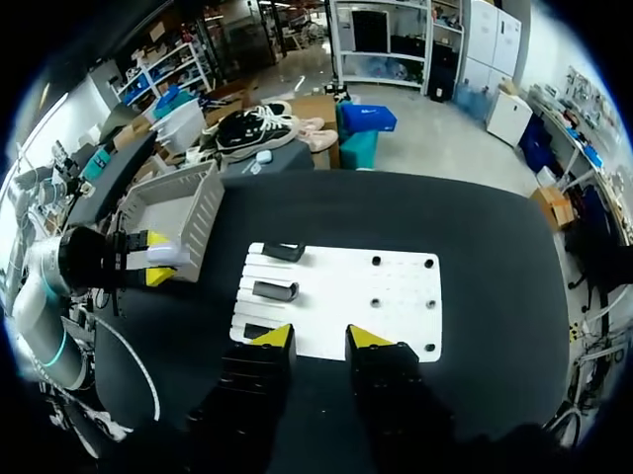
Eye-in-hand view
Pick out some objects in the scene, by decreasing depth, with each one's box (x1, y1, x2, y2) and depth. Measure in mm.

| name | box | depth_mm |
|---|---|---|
| teal storage bin | [340, 130, 378, 170] | 1071 |
| blue plastic box | [341, 104, 397, 133] | 1061 |
| cardboard box | [288, 95, 340, 169] | 985 |
| beige shoe | [301, 118, 324, 131] | 815 |
| beige shoe | [297, 130, 338, 153] | 763 |
| white computer mouse | [256, 150, 272, 164] | 617 |
| black sneaker | [217, 107, 300, 162] | 576 |
| gray plastic basket | [121, 161, 225, 282] | 422 |
| white board with holes | [229, 243, 442, 362] | 267 |

